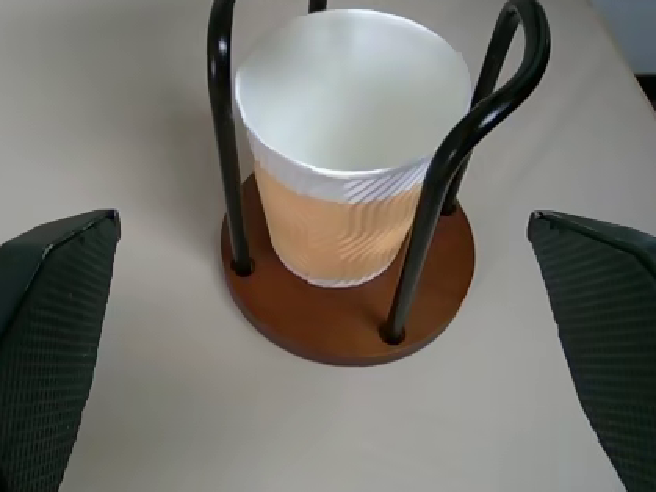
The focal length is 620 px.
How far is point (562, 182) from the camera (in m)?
0.285
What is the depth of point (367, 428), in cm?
22.6
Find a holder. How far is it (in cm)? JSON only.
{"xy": [381, 320], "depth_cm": 23.9}
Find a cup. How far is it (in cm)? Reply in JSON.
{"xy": [349, 97], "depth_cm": 18.7}
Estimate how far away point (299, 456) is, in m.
0.220
